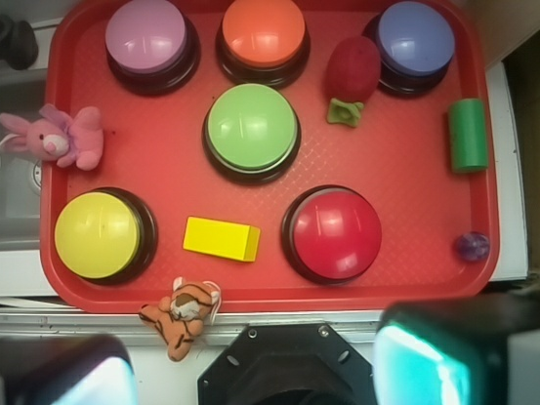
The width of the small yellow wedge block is 3.0 cm.
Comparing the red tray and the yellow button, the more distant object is the red tray.
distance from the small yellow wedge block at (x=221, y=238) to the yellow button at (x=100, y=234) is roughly 9.5 cm
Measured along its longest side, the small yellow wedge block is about 6.5 cm.
